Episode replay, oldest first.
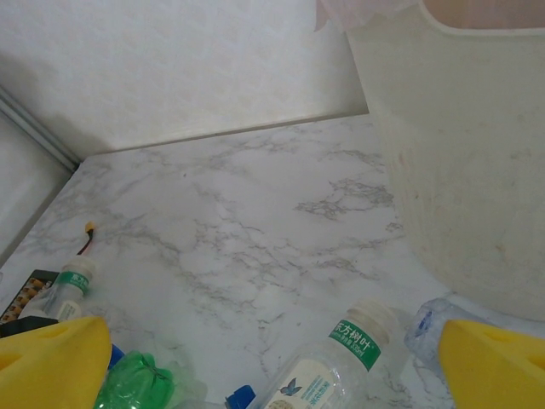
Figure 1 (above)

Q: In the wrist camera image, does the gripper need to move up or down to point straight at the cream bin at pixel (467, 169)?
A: up
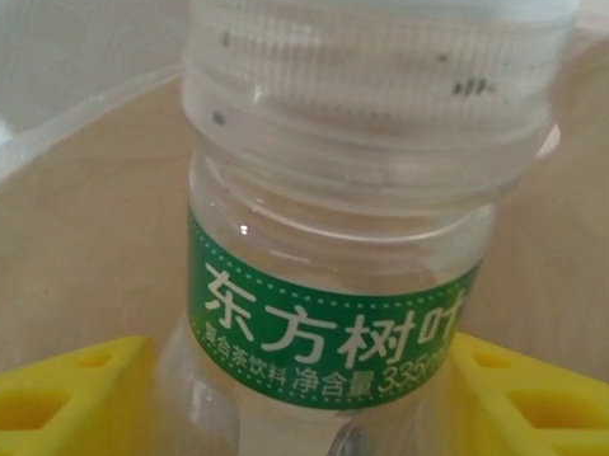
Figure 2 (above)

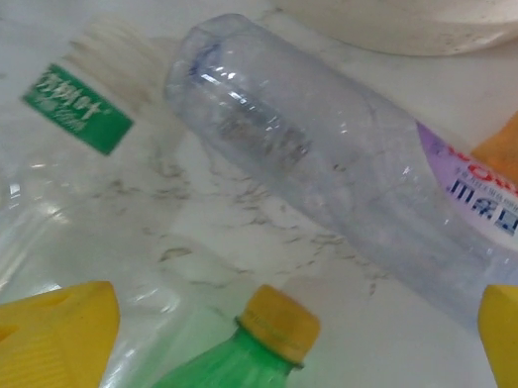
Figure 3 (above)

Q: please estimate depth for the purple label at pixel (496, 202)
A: 4.8 inches
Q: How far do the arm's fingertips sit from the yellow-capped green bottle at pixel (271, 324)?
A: 2.3 inches
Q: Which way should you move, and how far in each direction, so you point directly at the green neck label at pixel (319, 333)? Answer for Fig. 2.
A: right: 0.2 inches; up: 1.0 inches
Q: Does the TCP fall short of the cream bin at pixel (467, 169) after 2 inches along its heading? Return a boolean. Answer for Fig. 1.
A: true
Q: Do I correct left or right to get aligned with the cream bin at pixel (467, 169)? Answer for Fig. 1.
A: right
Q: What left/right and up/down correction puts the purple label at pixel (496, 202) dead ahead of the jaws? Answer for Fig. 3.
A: right: 2.5 inches; up: 0.2 inches
